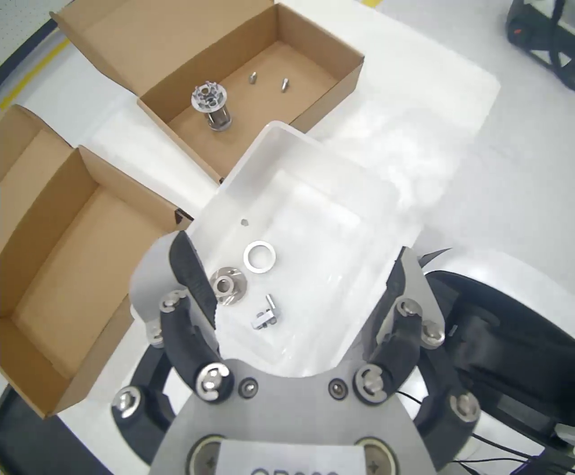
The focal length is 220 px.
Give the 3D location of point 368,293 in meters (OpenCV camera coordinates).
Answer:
(0.123, 0.083, 0.322)

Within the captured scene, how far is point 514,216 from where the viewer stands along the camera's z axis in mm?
934

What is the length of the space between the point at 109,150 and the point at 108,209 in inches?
4.78

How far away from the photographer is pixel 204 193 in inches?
14.32

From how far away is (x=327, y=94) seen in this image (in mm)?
334

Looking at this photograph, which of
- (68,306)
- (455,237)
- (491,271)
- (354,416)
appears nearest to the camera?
(354,416)

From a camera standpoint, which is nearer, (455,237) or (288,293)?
(288,293)

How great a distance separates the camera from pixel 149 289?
0.273ft

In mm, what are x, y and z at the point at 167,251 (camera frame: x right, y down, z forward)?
(-51, 5, 91)

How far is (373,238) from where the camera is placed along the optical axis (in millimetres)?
342

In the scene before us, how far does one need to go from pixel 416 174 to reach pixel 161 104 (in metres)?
0.46

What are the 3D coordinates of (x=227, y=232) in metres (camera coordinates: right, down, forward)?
(-0.096, -0.009, 0.347)

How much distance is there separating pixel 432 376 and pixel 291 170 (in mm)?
336

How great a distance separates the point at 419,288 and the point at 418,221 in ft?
0.99

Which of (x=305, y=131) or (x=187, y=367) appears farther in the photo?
(x=305, y=131)

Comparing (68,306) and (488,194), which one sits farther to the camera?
(488,194)

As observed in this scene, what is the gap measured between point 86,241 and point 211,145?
0.27 metres

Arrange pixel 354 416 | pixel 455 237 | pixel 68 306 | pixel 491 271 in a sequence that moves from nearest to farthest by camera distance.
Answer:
pixel 354 416
pixel 68 306
pixel 491 271
pixel 455 237

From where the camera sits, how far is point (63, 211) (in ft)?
1.12

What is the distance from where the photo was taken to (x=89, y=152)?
309mm

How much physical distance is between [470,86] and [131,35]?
2.053ft

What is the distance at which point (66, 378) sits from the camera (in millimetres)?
301

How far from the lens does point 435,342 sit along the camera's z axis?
79 mm
